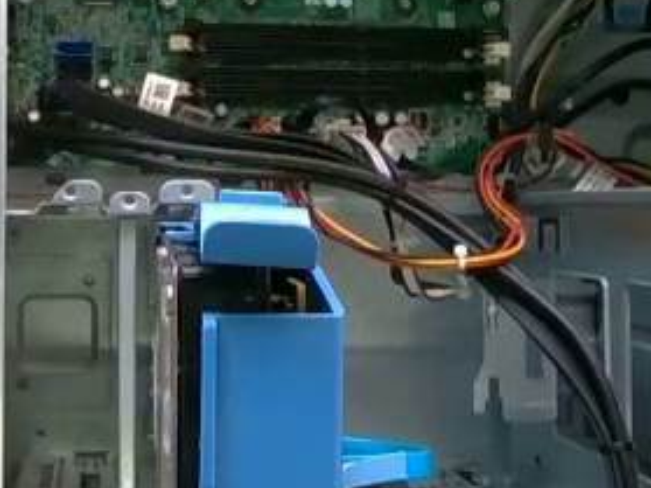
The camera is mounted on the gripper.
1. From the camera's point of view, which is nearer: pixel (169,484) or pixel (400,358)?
pixel (169,484)
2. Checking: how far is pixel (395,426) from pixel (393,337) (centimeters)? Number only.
4.3
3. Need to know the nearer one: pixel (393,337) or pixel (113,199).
pixel (113,199)
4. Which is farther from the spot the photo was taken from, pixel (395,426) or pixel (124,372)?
pixel (395,426)
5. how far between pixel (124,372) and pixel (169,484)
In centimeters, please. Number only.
26.6
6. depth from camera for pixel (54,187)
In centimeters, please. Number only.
41.1
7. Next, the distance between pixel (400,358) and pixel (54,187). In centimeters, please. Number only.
18.7
